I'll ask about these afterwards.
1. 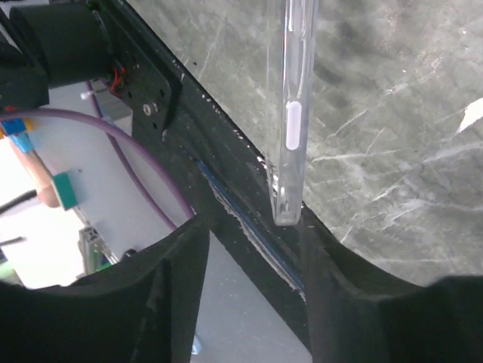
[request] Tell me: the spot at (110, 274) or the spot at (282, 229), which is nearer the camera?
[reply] The spot at (110, 274)
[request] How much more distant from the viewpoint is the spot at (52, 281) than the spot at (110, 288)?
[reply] 83.2 in
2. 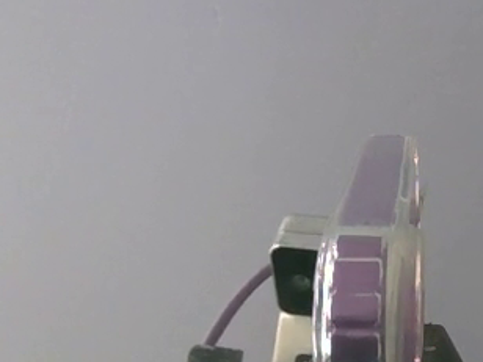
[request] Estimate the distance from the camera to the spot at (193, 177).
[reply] 29.7 in
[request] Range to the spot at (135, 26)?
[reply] 28.4 in
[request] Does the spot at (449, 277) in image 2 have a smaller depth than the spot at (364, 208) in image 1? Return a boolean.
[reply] False
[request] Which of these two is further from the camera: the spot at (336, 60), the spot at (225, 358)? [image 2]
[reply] The spot at (336, 60)
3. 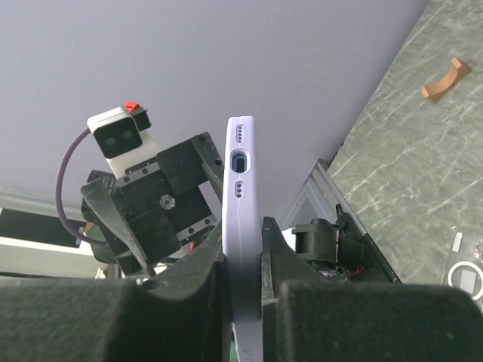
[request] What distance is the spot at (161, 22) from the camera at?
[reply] 24.8 in
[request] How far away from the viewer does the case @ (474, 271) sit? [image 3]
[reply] 17.2 in
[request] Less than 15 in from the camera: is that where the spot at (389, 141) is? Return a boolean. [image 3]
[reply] False
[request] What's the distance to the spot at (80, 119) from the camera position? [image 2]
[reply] 29.5 in
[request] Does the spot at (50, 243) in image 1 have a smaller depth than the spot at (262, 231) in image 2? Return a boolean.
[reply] False
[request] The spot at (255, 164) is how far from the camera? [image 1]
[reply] 9.3 in
